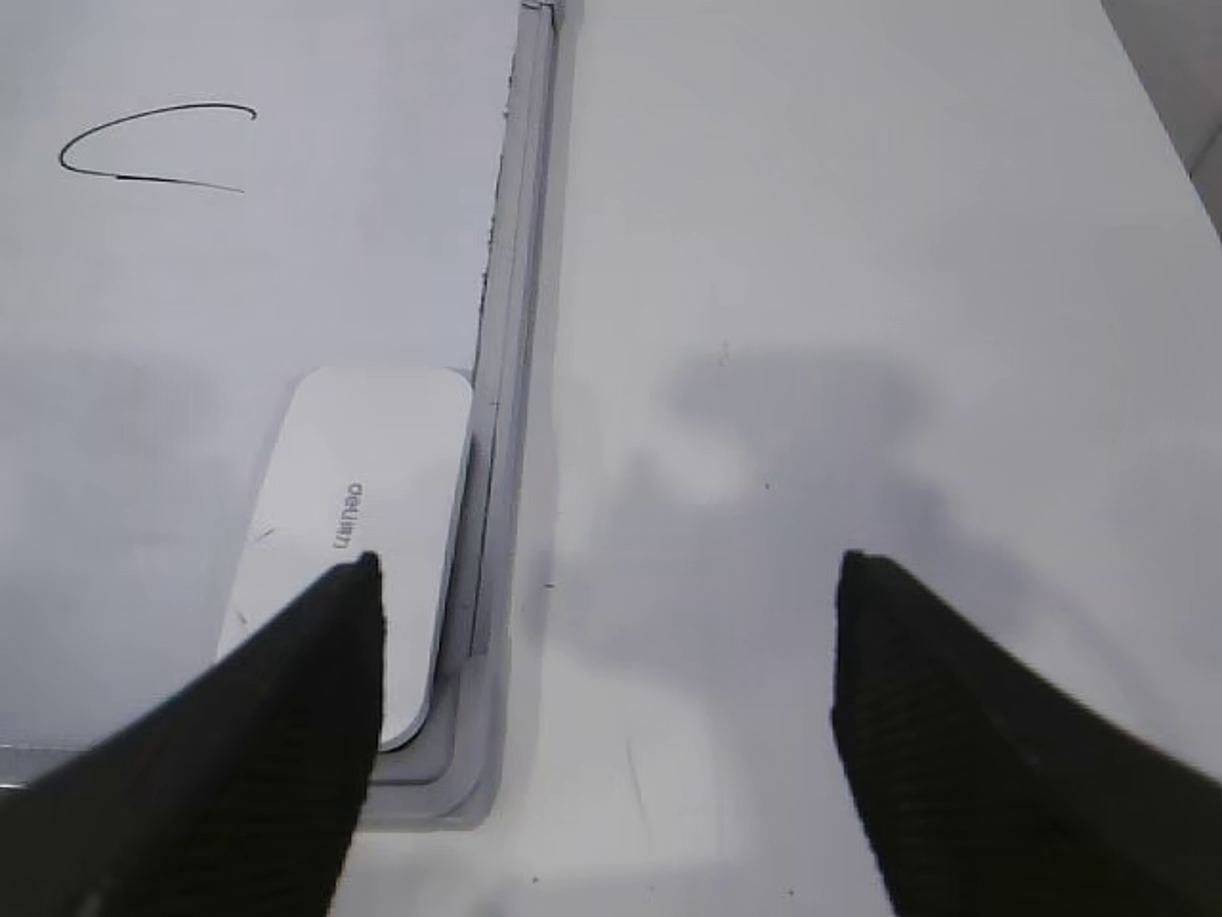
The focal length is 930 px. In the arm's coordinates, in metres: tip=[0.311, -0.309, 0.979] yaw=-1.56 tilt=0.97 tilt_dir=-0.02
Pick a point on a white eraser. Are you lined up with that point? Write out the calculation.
White eraser: pixel (367, 469)
Spot straight below the gripper: (573, 838)
Gap right in the picture ≈ -0.068 m
Gap up in the picture ≈ 0.106 m
Picture right, in the arm's axes = (cos(yaw), sin(yaw)) = (cos(-1.56), sin(-1.56)) = (0.011, -1.000)
Picture up, in the arm's axes = (-sin(yaw), cos(yaw)) = (1.000, 0.011)
Move = gap right * picture right + gap up * picture up = -0.068 * (0.011, -1.000) + 0.106 * (1.000, 0.011) = (0.105, 0.069) m
Target = tip + move = (0.311, -0.309) + (0.105, 0.069) = (0.416, -0.240) m
Distance to move = sqrt(0.105^2 + 0.069^2) = 0.126 m
Lined up (within 0.02 m)? 0.126 >= 0.02, so no
